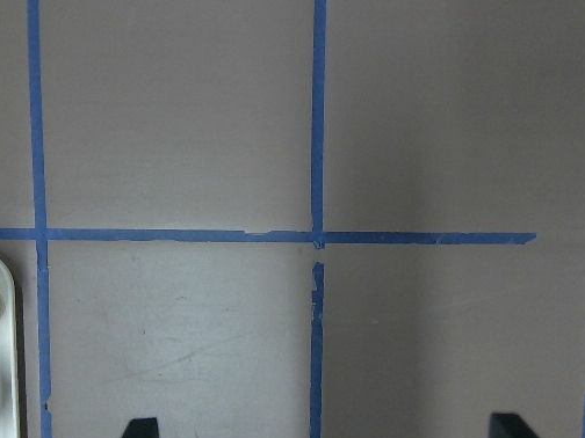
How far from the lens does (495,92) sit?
454mm

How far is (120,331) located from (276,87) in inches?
9.88

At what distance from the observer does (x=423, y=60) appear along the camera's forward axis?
1.481 ft

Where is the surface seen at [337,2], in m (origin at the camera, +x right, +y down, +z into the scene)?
(0.036, -0.177, 0.447)

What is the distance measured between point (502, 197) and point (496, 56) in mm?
117

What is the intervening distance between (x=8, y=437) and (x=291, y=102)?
38.7 cm

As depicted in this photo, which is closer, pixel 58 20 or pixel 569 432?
pixel 58 20

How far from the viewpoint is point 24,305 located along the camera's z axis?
464mm

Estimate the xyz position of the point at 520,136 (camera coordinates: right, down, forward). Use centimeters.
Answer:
(19.0, -6.9, 45.7)

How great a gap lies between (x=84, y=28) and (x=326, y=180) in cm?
23.8

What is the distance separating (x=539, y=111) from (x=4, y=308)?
1.590ft

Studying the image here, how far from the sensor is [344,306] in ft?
1.529

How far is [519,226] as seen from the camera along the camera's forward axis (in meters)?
0.462

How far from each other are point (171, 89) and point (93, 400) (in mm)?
281

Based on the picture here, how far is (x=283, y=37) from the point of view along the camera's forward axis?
449mm

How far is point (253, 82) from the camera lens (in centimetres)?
45.2

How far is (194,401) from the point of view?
47.1 centimetres

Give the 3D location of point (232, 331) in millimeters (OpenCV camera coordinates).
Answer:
(-52, 99, 467)

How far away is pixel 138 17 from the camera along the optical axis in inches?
17.58
